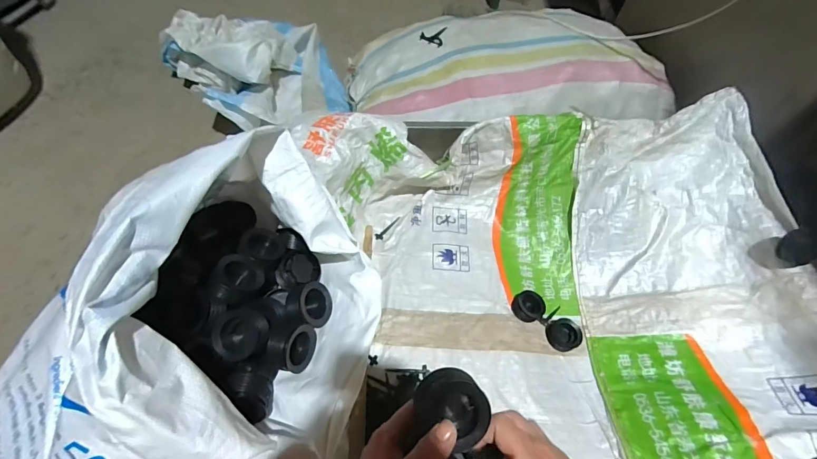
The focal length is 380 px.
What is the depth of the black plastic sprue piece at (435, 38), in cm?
103.1
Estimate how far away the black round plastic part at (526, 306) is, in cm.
77.4
